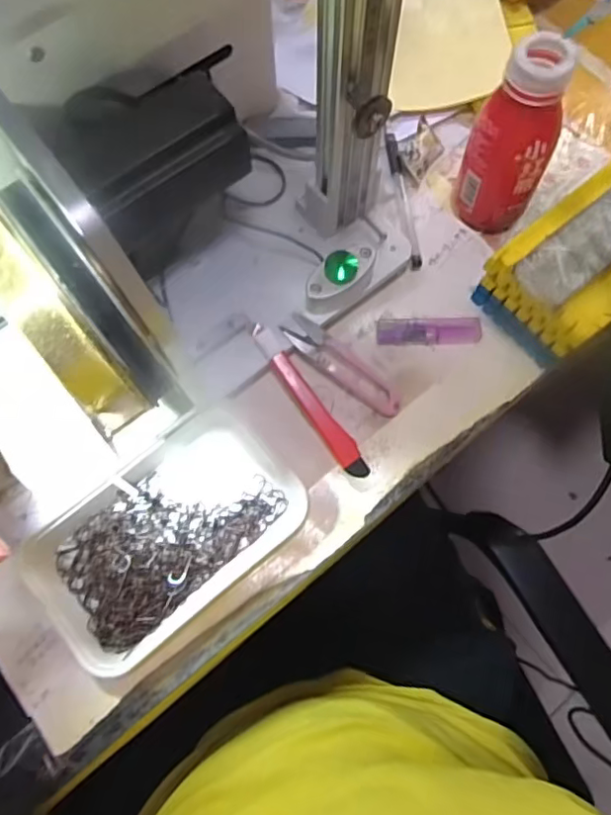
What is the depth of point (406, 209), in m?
0.45
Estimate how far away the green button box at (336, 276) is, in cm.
41.4
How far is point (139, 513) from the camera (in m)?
0.37
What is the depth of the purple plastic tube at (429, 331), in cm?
43.0
